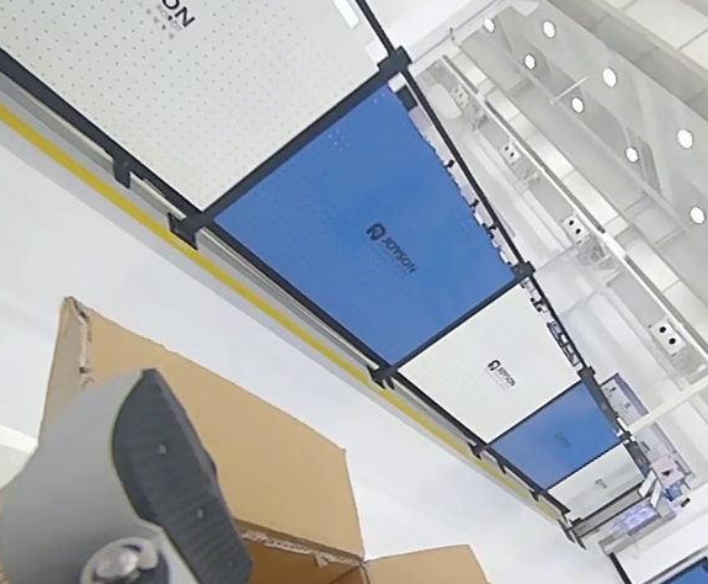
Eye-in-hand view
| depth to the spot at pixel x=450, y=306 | 333 centimetres |
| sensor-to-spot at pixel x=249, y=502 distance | 45 centimetres |
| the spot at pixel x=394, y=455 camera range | 306 centimetres |
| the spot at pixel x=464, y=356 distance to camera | 364 centimetres |
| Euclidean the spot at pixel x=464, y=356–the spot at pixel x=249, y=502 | 329 centimetres |
